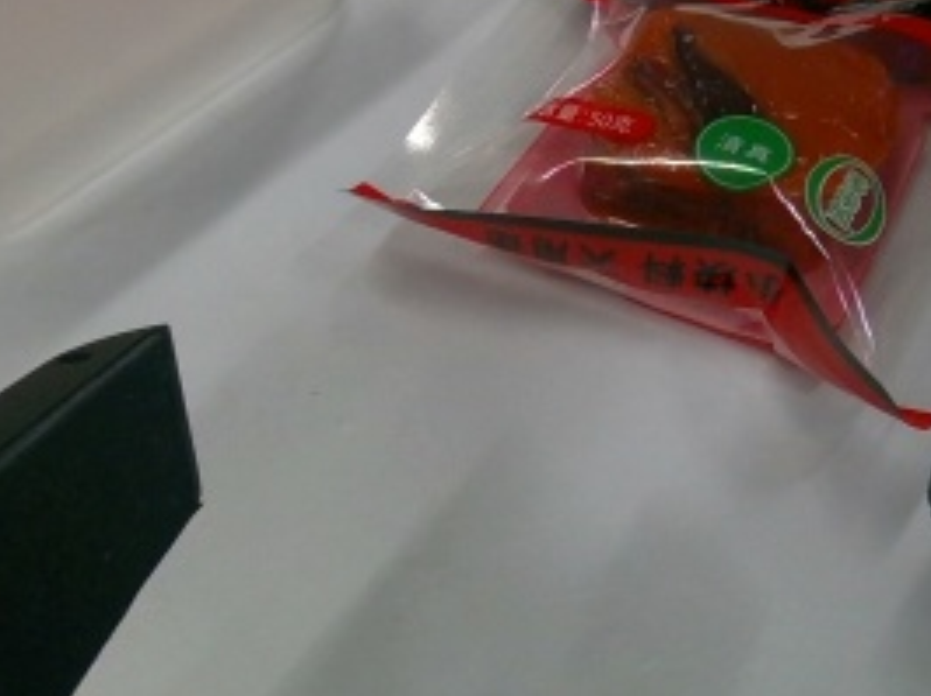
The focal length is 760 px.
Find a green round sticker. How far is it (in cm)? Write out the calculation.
Location: (743, 152)
Endpoints: (698, 153), (792, 153)
Apparent size = 792 - 698 = 94 px
Real size ≈ 1.6 cm
Depth = focal length * real size / apparent size = 760 * 1.6 / 94 = 12.9 cm
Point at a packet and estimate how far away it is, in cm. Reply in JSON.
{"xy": [677, 152], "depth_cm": 13.8}
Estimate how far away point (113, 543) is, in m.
0.07
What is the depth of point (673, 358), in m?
0.15
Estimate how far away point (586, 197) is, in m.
0.15
